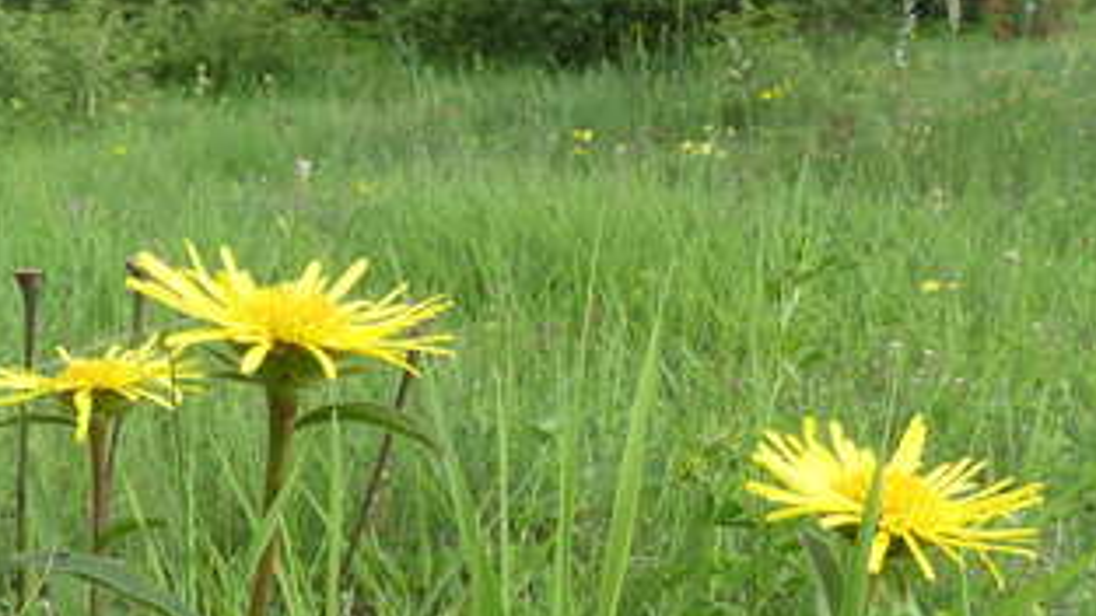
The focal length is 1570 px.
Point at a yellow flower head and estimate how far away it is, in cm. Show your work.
Pixel: (292, 316)
Edges: (131, 285), (446, 341)
Size in pixels = sqrt((446 - 131)^2 + (341 - 285)^2) = 320 px
Actual size: about 6.4 cm
Distance from the camera = focal length * actual size / size in pixels = 1570 * 6.4 / 320 = 31.4 cm
